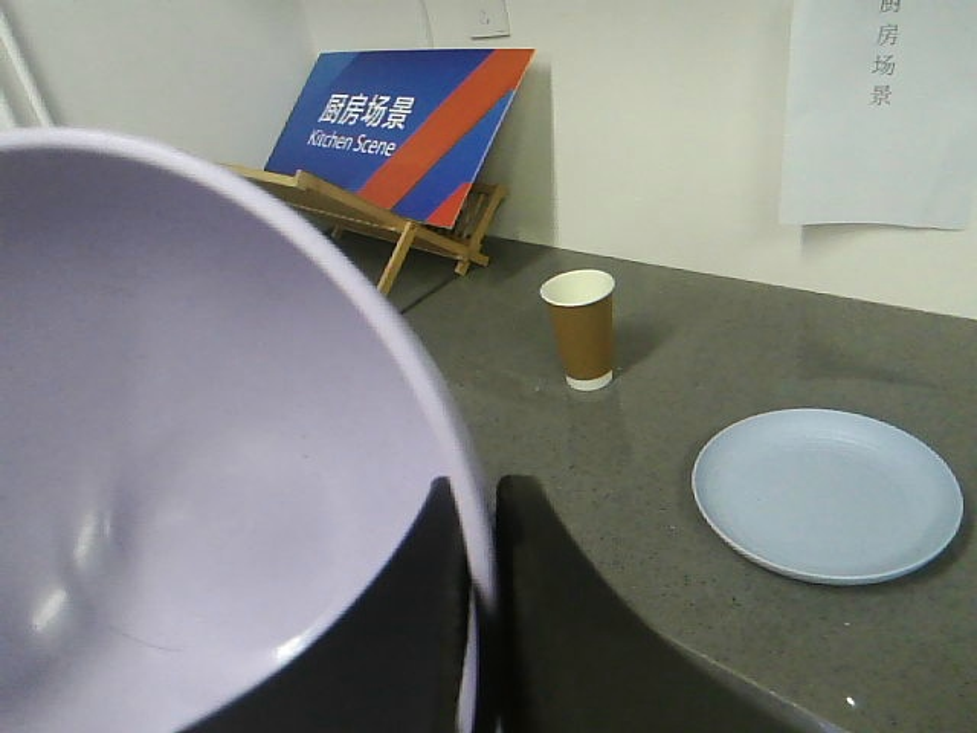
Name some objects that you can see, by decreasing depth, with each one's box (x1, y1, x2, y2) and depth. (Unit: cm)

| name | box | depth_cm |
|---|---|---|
| wooden stand | [227, 165, 507, 295] | 111.8 |
| brown paper cup | [540, 270, 615, 391] | 89.4 |
| white paper sheet | [780, 0, 977, 229] | 88.3 |

